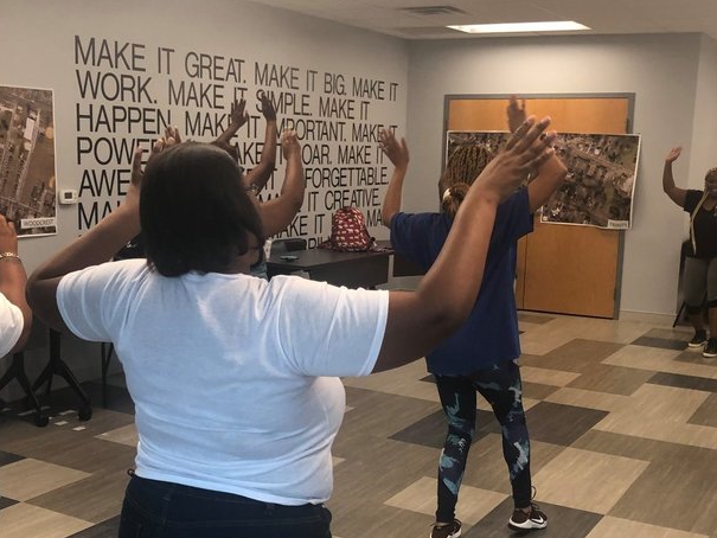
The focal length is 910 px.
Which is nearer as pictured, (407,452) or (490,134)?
(407,452)

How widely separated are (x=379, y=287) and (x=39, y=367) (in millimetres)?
3294

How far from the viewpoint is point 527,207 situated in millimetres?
3121

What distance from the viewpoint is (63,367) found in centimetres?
549

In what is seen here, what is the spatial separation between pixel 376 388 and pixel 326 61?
136 inches

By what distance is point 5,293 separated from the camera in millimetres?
2322

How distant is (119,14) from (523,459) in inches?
167

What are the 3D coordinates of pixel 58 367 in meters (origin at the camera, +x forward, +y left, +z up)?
(5.48, 1.82, -0.60)

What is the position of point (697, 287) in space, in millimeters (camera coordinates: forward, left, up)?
(7624, -2836, -158)

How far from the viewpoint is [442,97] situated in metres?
9.65

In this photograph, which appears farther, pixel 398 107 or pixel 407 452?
pixel 398 107

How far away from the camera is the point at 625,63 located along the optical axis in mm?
8656

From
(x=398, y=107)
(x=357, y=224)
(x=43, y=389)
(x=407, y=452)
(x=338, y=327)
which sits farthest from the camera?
(x=398, y=107)

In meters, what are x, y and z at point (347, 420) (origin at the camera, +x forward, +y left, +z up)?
(5.44, 0.06, -0.91)

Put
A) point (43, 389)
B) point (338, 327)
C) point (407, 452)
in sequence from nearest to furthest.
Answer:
point (338, 327), point (407, 452), point (43, 389)

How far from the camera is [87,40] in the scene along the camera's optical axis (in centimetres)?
599

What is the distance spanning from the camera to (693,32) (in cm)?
826

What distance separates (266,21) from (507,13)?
1.95 m

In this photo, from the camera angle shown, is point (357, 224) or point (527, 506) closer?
point (527, 506)

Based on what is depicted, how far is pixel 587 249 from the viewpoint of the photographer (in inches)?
354

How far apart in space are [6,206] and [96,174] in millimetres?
774

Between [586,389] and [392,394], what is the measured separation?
1.36 m

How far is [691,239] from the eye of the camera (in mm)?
7374
